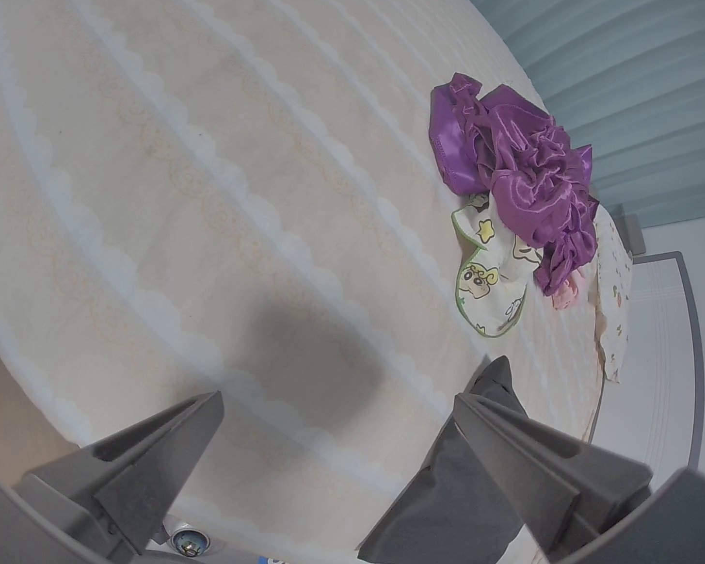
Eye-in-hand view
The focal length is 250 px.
Input: I want to know how far the spot at pixel (463, 346) is from the camera.
Output: About 22.3 cm.
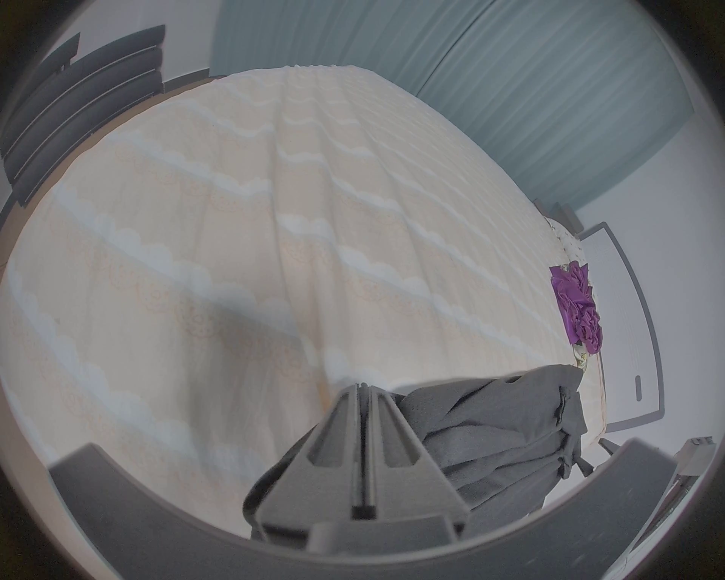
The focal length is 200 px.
Input: I want to know how far the spot at pixel (395, 297) is from the camera.
Output: About 13.8 cm.
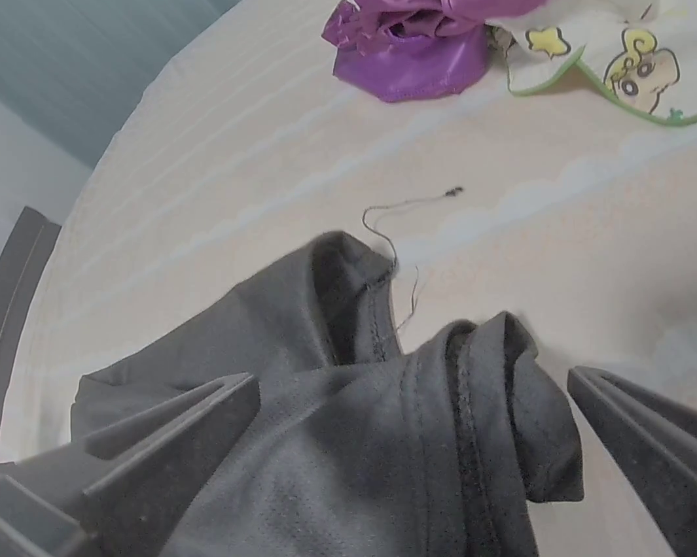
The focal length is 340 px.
Input: I want to know how far the spot at pixel (249, 6) is from the camera.
Output: About 75.4 cm.
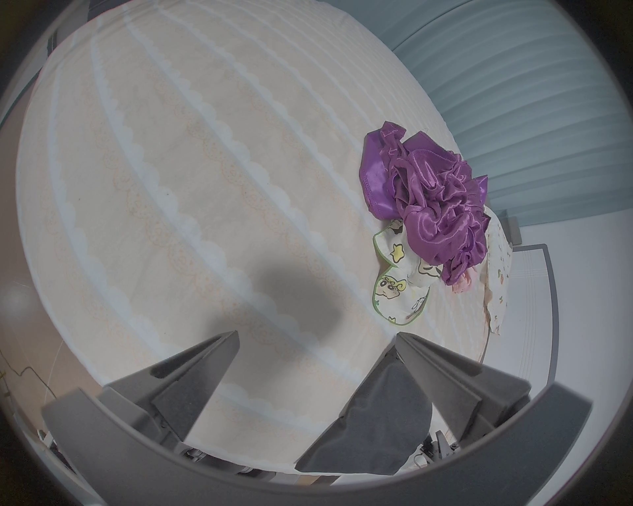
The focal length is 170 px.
Input: I want to know how far the spot at pixel (300, 358) is from the camera.
Output: About 14.5 cm.
